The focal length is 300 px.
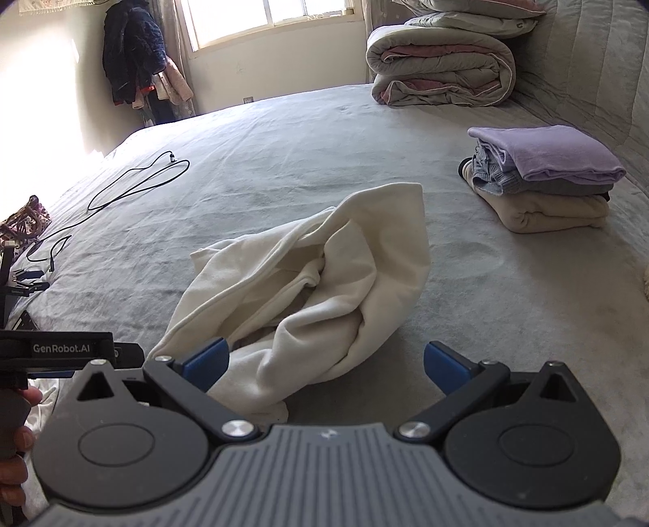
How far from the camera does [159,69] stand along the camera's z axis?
5.476 ft

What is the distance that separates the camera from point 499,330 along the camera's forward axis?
23.4 cm

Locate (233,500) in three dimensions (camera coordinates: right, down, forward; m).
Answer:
(-0.015, 0.038, 0.037)

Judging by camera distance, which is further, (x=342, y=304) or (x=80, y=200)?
(x=80, y=200)

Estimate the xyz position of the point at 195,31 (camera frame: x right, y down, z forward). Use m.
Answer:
(-1.123, -2.032, 1.790)

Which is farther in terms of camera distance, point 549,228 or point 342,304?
point 549,228

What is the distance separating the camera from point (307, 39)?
1.837 metres

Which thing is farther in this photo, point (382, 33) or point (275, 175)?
point (382, 33)

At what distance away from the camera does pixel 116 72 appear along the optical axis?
4.996ft

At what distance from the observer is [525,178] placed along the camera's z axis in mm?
245

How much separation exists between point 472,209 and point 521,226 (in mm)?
77

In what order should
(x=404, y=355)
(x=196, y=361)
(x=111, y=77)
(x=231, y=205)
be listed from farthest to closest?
(x=111, y=77), (x=231, y=205), (x=404, y=355), (x=196, y=361)

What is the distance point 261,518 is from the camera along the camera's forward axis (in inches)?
1.33

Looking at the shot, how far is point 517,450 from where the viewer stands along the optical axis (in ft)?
0.142

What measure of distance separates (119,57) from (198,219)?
7.436 feet

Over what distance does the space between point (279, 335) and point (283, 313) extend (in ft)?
0.200

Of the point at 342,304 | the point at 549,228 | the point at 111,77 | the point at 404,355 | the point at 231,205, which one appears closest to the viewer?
the point at 342,304

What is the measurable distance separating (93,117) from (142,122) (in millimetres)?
575

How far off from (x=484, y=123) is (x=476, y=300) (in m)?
0.595

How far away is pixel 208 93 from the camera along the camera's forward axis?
6.972ft

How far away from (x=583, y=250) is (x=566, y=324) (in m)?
0.137

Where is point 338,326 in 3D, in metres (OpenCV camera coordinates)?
(0.008, 0.040, 0.205)

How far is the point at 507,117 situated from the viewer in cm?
64.3
